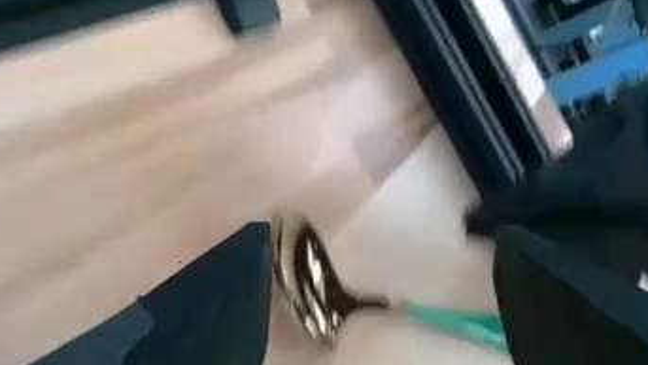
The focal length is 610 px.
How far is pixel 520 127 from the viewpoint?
1.172 feet

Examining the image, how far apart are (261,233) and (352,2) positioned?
0.221 meters

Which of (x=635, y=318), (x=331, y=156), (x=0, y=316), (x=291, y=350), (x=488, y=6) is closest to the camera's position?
(x=635, y=318)

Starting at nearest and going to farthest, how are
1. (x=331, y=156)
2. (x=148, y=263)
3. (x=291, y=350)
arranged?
1. (x=148, y=263)
2. (x=291, y=350)
3. (x=331, y=156)

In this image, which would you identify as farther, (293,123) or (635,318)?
(293,123)

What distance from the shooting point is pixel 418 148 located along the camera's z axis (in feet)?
0.977

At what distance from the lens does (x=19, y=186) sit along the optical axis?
14.9 centimetres

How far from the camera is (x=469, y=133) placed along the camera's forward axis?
32.2cm

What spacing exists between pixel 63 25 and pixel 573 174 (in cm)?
16.9

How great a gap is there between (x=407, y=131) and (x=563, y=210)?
99 millimetres

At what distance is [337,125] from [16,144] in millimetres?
132

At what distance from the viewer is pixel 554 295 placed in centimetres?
8.4

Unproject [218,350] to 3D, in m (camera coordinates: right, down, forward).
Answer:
(-0.012, 0.019, 0.073)

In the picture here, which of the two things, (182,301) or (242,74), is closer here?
(182,301)

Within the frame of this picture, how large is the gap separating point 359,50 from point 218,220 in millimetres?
130

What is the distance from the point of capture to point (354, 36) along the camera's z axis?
0.288 m

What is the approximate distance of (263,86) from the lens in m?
0.229

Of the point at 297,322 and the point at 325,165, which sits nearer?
the point at 297,322

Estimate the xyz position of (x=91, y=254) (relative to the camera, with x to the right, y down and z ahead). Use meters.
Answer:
(-0.059, 0.018, 0.157)

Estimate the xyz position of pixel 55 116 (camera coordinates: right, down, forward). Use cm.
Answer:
(-7.1, -1.8, 16.2)

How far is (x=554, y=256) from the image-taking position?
0.091 m

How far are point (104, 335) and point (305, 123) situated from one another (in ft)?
0.582

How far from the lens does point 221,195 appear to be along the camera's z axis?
19.6 cm
